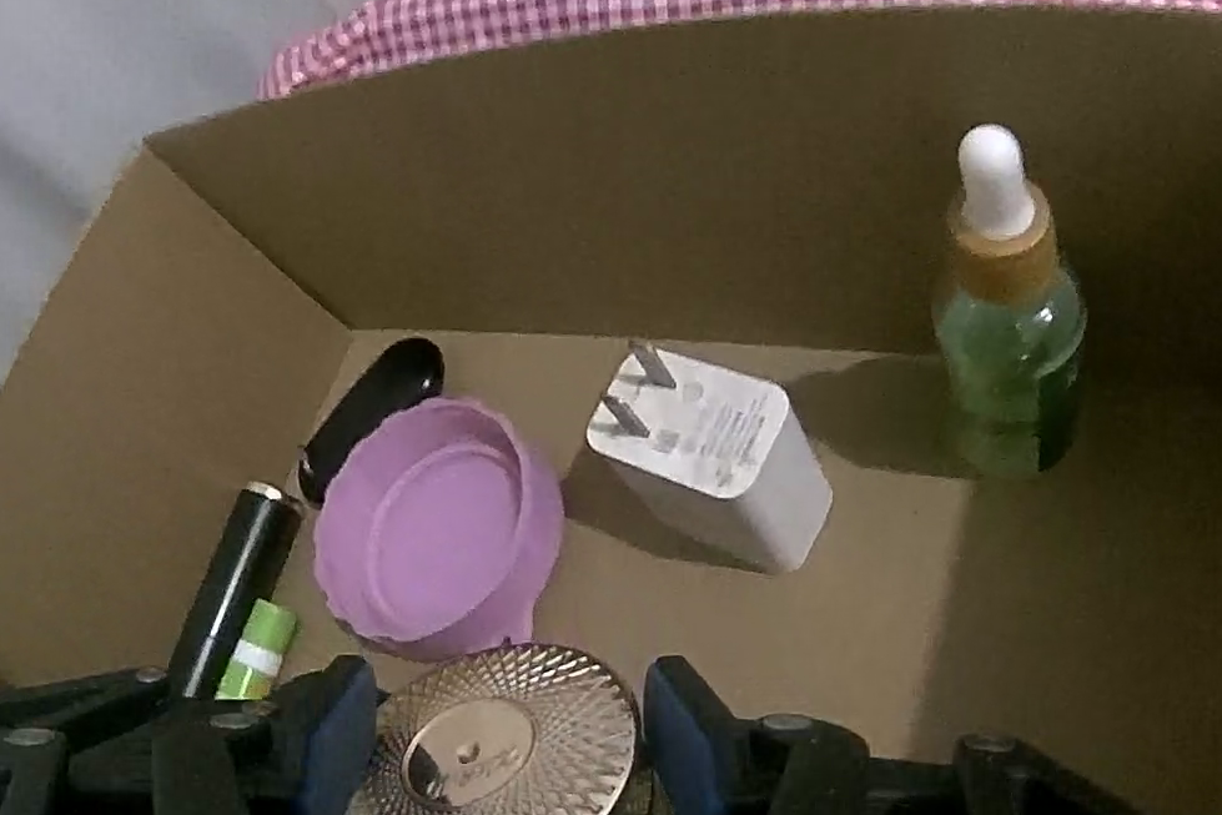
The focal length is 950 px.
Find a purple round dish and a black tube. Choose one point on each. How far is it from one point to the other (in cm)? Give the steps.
Purple round dish: at (437, 536), depth: about 29.4 cm
Black tube: at (237, 593), depth: about 29.5 cm
Gap in the image plane: about 6.8 cm
Depth gap = 29.5 - 29.4 = 0.1 cm
Distance = sqrt(gap in the image plane^2 + depth gap^2) = sqrt(6.8^2 + 0.1^2) = 6.8 cm
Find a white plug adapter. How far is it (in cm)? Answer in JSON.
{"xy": [710, 459], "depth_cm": 21.0}
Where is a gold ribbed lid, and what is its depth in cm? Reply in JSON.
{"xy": [487, 774], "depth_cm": 13.5}
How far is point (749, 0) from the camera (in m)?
0.32
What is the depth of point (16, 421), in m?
0.25
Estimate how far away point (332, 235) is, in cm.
29.7
